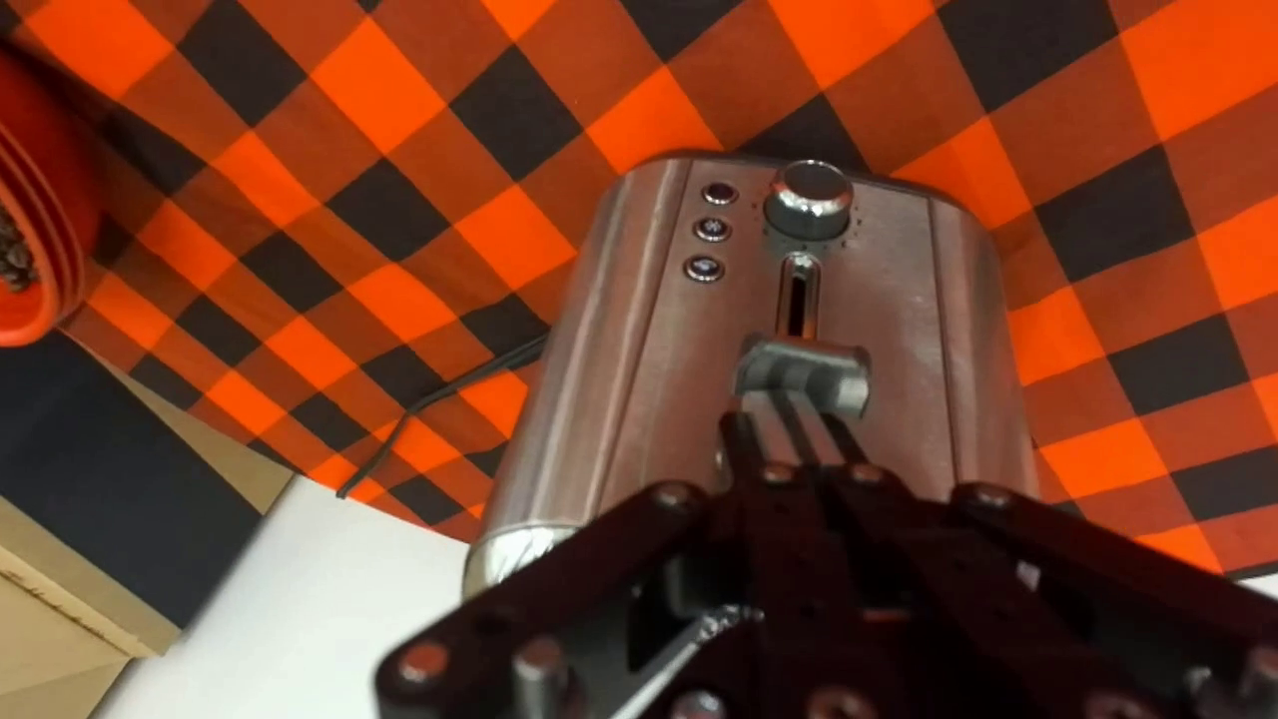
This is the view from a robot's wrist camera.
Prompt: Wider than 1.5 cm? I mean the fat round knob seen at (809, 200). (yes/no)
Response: yes

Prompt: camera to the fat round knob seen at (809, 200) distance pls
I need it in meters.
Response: About 0.225 m.

